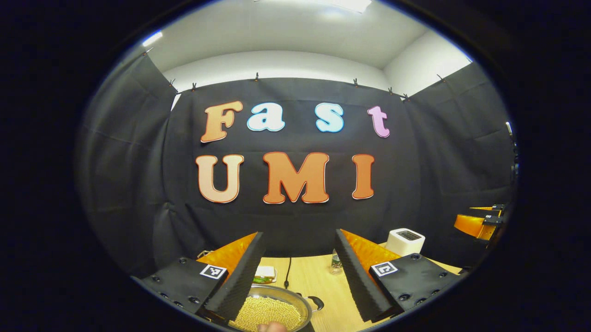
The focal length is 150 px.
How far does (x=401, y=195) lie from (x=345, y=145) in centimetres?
54.8

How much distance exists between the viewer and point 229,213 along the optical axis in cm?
74.0

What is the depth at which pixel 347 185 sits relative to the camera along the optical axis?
0.775m

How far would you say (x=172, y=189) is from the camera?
674mm

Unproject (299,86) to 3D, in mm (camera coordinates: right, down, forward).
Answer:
(31, -611, 857)

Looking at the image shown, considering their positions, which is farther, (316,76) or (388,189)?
(316,76)

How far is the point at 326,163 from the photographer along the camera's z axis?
2.551ft

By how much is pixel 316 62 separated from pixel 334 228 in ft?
6.637

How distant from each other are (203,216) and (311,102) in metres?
1.044

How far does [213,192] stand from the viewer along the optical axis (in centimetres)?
74.3

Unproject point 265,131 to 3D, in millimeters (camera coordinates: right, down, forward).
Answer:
(-167, -223, 801)

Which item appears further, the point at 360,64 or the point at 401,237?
the point at 360,64

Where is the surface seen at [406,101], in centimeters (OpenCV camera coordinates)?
(88.8, -58.5, 80.8)

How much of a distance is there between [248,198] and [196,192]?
0.347 m

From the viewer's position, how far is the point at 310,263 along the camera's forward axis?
62.5 cm

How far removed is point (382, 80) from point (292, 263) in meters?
2.514

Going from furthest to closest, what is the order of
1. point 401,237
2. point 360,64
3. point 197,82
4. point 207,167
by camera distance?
point 360,64 → point 197,82 → point 207,167 → point 401,237

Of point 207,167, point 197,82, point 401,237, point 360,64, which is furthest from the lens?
point 360,64

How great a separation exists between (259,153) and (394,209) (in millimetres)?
929

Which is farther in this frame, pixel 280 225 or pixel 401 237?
pixel 280 225

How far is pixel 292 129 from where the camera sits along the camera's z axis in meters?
0.819

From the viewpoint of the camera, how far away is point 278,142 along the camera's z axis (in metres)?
0.793

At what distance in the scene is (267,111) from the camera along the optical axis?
82.0 cm
